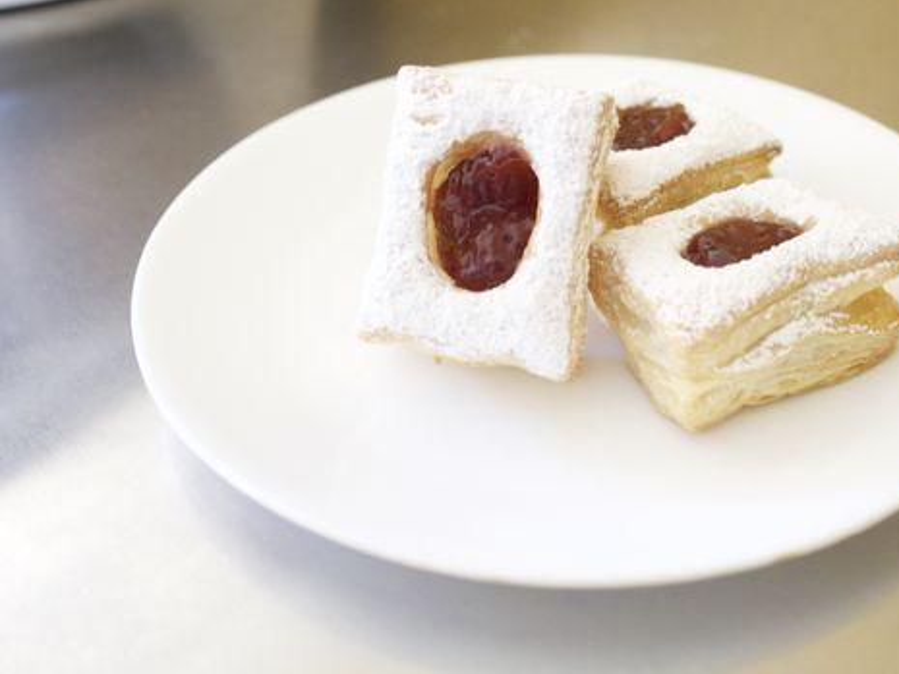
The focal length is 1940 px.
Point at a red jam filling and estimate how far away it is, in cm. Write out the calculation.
Location: (486, 213)
Endpoints: (468, 290), (501, 138)
Size in the image = sqrt((501 - 468)^2 + (290 - 138)^2) = 156 px
Physical size ≈ 3.7 cm
Depth = focal length * physical size / size in the image = 1940 * 3.7 / 156 = 46.0 cm
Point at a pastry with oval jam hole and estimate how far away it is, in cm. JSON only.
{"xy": [749, 296], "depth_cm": 44.2}
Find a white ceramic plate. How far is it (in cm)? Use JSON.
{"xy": [521, 427], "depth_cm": 44.7}
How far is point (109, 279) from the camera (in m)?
0.529
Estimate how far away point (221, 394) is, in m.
0.445
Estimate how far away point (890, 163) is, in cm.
52.7
